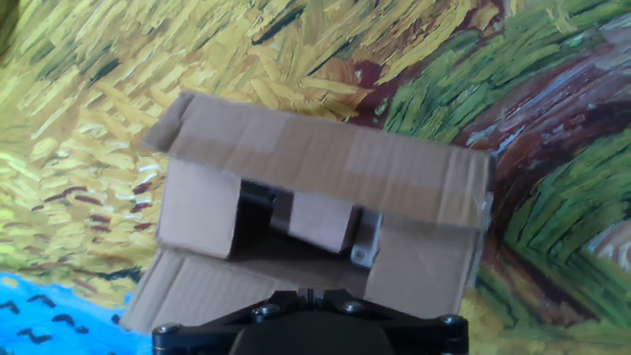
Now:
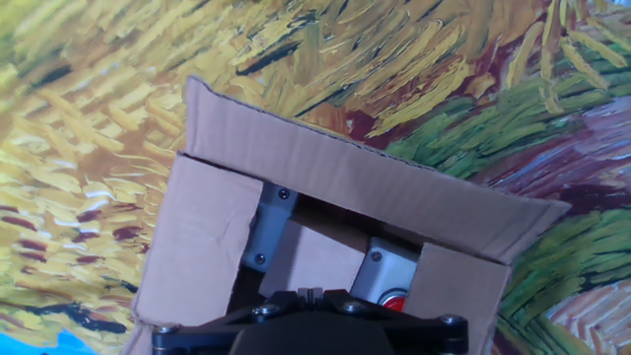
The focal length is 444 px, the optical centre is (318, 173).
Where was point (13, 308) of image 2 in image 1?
[88, 275]
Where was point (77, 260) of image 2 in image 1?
[134, 228]
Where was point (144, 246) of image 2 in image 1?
hidden
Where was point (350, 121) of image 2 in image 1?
[358, 72]
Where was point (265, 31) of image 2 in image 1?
[273, 0]
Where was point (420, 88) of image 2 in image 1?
[423, 29]
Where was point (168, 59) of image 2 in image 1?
[195, 40]
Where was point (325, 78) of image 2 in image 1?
[332, 35]
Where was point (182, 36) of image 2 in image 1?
[205, 18]
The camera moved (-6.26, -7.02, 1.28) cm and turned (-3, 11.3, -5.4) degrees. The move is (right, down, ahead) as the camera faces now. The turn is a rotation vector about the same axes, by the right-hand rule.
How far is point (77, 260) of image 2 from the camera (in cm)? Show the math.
Same point in image 1: (134, 228)
Lens distortion: small
Without the rotation = (134, 228) rotated by (3, -11.3, 5.4) degrees = (18, 185)
Parallax in y = 185 - 260 = -75 px
Pixels from centre = 185 - 173 = 12 px
Depth = (focal length · move down - pixels from centre · move ahead) / parallax = (444 · (-7.02) - 12 · 1.28) / (-75) = (-3116.88 - 15.36) / (-75) = -3132.24 / (-75) = 41.8 cm
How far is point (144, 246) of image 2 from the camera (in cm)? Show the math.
Same point in image 1: hidden, so can't triangulate
Estimated depth ≈ 41.2 cm
